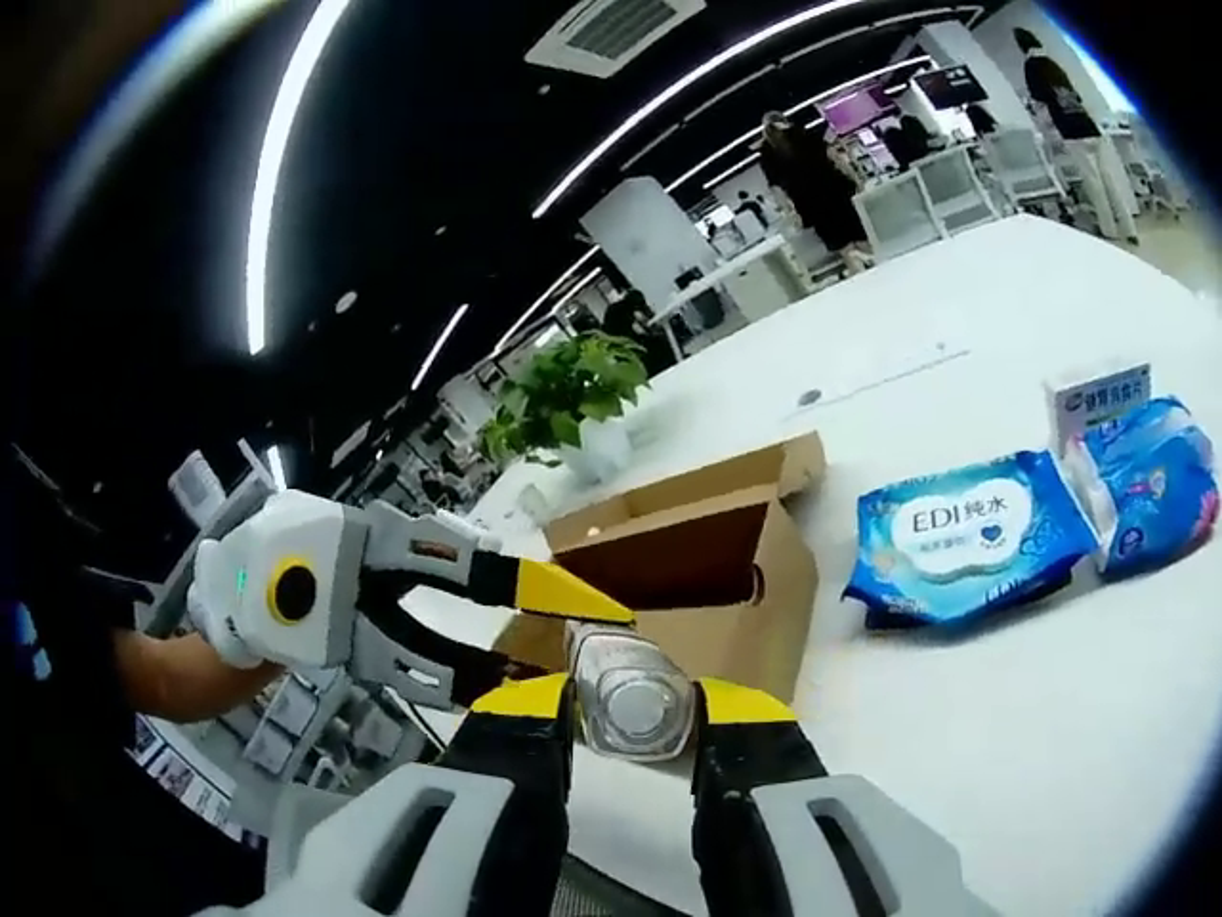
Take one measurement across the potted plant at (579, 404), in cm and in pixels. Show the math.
Real size: about 23.7 cm
Endpoints: (503, 386), (622, 415)
Size in pixels = sqrt((622 - 503)^2 + (415 - 386)^2) = 122 px
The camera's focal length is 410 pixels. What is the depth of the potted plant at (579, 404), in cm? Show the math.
Distance from the camera = focal length * real size / size in pixels = 410 * 23.7 / 122 = 79.6 cm
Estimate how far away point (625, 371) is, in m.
0.760
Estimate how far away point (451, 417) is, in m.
5.950
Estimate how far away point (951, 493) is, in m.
0.222
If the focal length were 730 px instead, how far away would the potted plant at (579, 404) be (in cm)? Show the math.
Distance from the camera = focal length * real size / size in pixels = 730 * 23.7 / 122 = 141.8 cm
